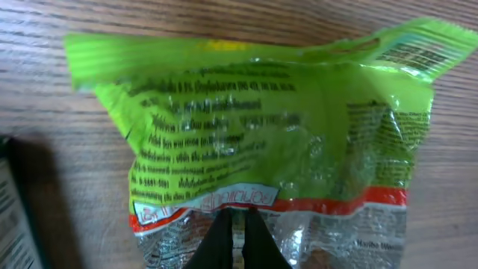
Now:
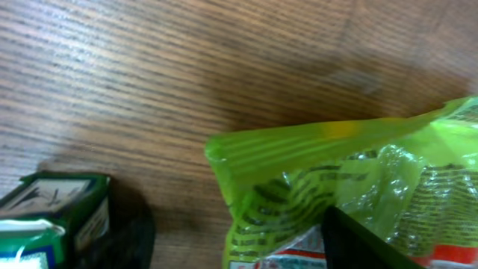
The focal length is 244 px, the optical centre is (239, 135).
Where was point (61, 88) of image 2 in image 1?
out of view
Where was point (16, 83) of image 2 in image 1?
out of view
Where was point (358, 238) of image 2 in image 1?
on the gripper
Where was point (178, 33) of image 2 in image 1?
out of view
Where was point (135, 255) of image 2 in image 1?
on the gripper
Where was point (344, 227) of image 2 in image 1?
on the gripper
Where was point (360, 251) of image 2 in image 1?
on the gripper
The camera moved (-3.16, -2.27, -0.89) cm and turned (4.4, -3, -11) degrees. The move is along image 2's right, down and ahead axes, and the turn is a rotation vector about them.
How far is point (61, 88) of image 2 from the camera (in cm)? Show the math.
Match in image 1: out of view, so can't triangulate
Estimated depth ≈ 8.0 cm
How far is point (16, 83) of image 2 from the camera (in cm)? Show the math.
Match in image 1: out of view, so can't triangulate
Estimated depth ≈ 7.8 cm
